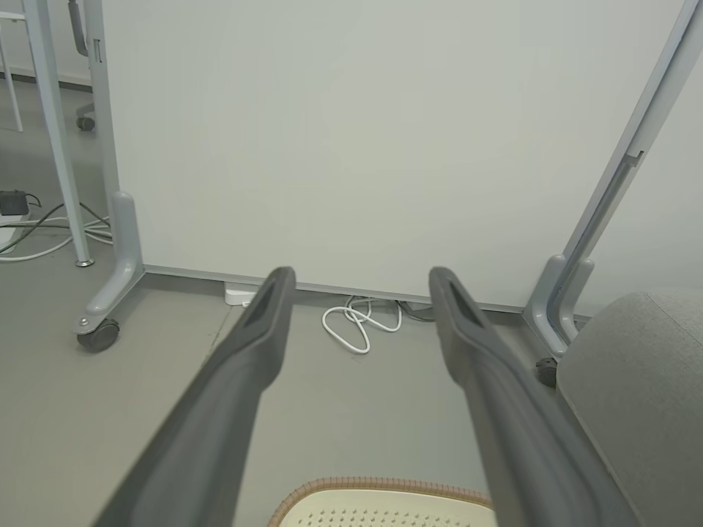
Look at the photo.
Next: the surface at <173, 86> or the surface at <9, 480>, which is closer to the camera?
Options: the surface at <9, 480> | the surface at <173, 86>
the surface at <9, 480>
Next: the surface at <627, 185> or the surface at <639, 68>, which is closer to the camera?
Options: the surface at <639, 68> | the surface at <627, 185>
the surface at <639, 68>
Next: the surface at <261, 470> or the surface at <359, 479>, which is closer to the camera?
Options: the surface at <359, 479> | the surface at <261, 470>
the surface at <359, 479>
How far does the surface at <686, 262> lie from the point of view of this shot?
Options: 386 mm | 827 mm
827 mm
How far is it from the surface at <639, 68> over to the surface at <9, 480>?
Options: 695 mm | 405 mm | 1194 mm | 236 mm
1194 mm
